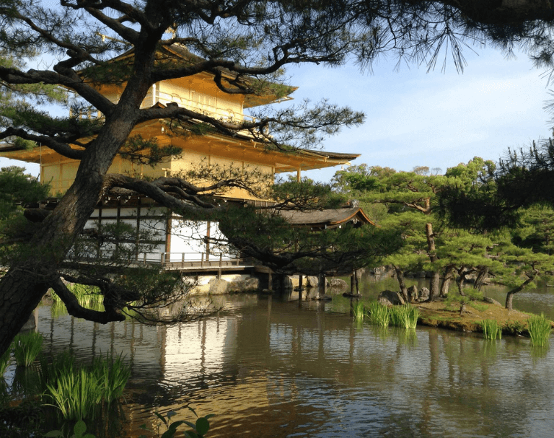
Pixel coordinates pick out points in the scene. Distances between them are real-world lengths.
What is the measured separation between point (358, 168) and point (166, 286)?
31.0m

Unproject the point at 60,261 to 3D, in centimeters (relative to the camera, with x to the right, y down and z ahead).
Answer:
(-164, 32, 381)

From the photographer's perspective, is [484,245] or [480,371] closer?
[480,371]

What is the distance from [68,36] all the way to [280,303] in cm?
1089

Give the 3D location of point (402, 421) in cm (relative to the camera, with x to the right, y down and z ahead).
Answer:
(140, 226, 563)

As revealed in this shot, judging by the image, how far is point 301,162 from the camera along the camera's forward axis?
17938 millimetres

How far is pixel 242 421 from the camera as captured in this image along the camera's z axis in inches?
220

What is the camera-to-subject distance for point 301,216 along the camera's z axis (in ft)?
58.6

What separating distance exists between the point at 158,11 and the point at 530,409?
6.08 metres

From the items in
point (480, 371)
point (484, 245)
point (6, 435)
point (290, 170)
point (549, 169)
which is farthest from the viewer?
point (290, 170)

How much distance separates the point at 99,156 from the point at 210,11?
1.63 m

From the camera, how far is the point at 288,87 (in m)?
6.03

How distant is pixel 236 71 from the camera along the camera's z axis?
5.04 m

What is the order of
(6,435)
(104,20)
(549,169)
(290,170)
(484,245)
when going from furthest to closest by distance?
(290,170) > (484,245) > (104,20) > (549,169) > (6,435)

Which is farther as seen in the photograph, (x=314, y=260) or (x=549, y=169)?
(x=314, y=260)

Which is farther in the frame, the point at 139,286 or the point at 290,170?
the point at 290,170

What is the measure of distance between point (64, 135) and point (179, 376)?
361 centimetres

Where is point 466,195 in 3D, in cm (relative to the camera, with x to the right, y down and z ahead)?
(174, -21, 463)

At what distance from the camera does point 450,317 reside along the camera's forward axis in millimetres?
11781

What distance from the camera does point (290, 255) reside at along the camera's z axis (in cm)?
445

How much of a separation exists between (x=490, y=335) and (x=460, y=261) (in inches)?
89.0

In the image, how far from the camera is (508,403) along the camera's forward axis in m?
6.29

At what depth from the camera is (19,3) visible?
489cm
